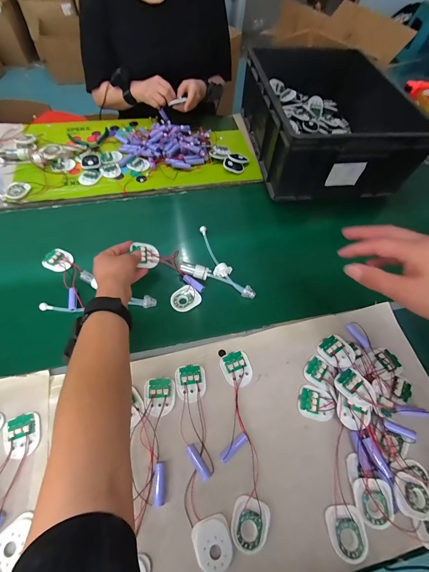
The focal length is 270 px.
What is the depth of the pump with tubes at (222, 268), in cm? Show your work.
Opposite edges: (200, 228), (253, 298)
Actual size ~ 18.7 cm
Size in pixels = sqrt((253 - 200)**2 + (298 - 228)**2) = 88 px
Depth = focal length * actual size / size in pixels = 270 * 18.7 / 88 = 57.4 cm
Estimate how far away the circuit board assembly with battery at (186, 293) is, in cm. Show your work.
Opposite edges: (129, 302), (201, 302)
Actual size ~ 14.4 cm
Size in pixels = 201 - 129 = 72 px
Depth = focal length * actual size / size in pixels = 270 * 14.4 / 72 = 54.0 cm
